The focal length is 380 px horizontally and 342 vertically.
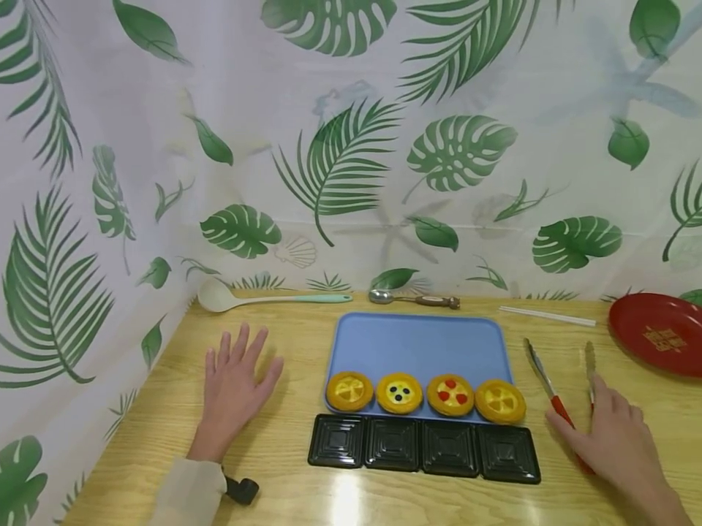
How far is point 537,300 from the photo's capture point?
29.63 inches

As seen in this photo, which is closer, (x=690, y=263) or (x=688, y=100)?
(x=688, y=100)

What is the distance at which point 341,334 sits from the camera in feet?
2.330

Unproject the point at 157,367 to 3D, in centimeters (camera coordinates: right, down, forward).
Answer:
(-34.7, 20.8, 69.3)

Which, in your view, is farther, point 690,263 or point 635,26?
point 690,263

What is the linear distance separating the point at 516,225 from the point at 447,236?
11.4 centimetres

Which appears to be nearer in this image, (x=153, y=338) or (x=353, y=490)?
(x=353, y=490)

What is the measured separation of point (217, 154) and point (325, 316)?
0.383 m

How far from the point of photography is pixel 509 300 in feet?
2.482

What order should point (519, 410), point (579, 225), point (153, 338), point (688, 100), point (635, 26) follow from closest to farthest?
point (635, 26)
point (688, 100)
point (519, 410)
point (579, 225)
point (153, 338)

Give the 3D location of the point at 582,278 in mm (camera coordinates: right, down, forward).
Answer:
(438, 31, 702)

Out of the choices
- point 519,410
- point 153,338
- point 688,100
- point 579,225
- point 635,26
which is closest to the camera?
point 635,26

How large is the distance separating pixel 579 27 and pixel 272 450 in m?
0.722

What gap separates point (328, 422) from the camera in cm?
58.1

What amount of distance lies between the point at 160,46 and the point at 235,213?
28.6cm

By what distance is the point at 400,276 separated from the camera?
2.471ft

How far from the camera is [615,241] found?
2.040 ft

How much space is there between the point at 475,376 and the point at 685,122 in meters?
0.486

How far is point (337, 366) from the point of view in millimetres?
656

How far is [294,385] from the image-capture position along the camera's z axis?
25.63 inches

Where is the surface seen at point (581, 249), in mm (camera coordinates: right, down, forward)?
(401, -27, 645)

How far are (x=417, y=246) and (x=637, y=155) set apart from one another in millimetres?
351

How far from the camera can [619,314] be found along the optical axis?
693 millimetres
